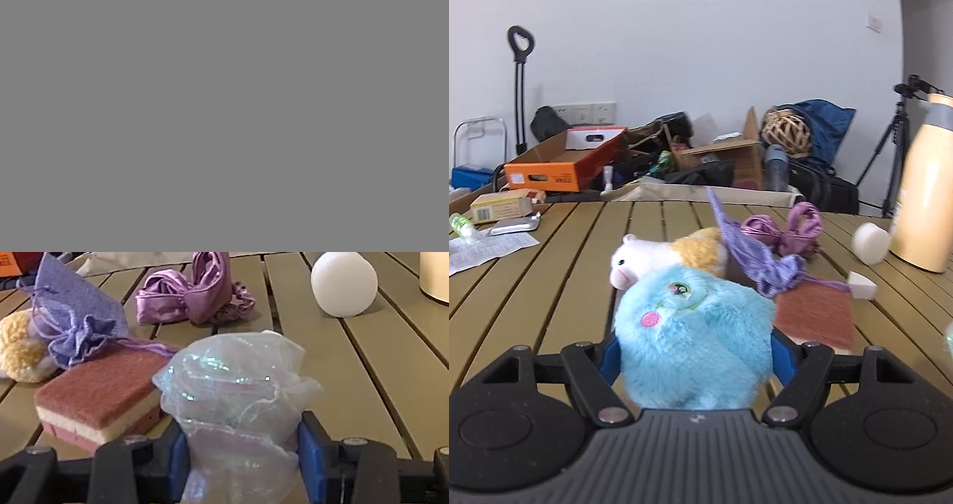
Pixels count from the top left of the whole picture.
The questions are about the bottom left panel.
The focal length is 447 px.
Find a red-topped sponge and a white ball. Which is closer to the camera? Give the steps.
Red-topped sponge: at (101, 400), depth ≈ 25.3 cm
White ball: at (344, 283), depth ≈ 40.3 cm
Compare the depths: 25.3 < 40.3
Answer: red-topped sponge
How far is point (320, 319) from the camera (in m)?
0.420
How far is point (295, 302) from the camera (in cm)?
47.2
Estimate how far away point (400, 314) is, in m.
0.414
